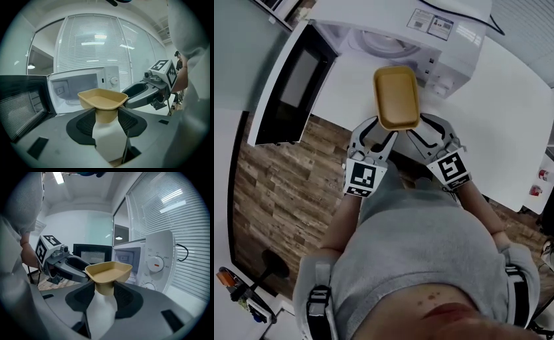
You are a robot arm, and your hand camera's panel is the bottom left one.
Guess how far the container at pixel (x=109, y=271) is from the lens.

approx. 0.168 m

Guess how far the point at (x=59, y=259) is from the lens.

approx. 0.121 m

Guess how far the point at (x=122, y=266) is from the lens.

approx. 0.169 m

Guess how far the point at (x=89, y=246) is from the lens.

approx. 0.408 m

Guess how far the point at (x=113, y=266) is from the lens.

approx. 0.194 m

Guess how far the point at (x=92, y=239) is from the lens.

approx. 1.486 m

